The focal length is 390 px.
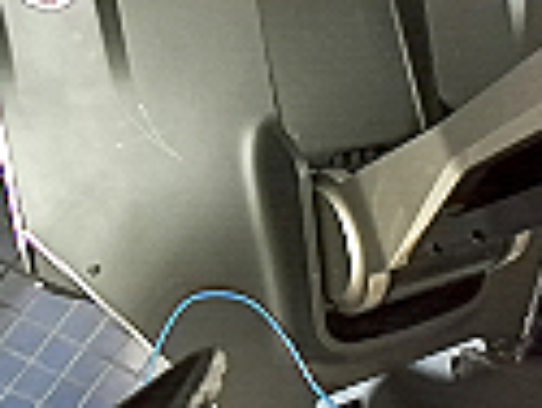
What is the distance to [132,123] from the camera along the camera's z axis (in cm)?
31.9

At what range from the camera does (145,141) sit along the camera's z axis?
32.1 centimetres

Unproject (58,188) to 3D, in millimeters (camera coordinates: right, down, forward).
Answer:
(-165, -12, 300)

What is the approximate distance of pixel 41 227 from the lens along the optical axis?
294mm

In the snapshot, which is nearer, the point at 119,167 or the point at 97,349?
the point at 119,167

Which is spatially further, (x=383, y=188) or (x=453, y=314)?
(x=453, y=314)

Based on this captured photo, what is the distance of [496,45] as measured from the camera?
45.2 centimetres

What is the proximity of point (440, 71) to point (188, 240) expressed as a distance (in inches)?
12.72

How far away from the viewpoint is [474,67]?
1.449 feet

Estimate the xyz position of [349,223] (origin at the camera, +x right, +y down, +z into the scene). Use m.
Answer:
(0.059, 0.015, 0.295)

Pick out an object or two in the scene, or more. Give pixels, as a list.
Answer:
- thin blue cable (218,297)

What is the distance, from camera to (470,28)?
1.445 ft

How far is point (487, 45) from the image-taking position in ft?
1.470

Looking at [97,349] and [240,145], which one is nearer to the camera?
[240,145]

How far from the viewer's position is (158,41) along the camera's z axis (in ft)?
1.088

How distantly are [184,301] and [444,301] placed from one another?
0.272 m

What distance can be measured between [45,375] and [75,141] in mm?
460

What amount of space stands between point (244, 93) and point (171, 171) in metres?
0.097
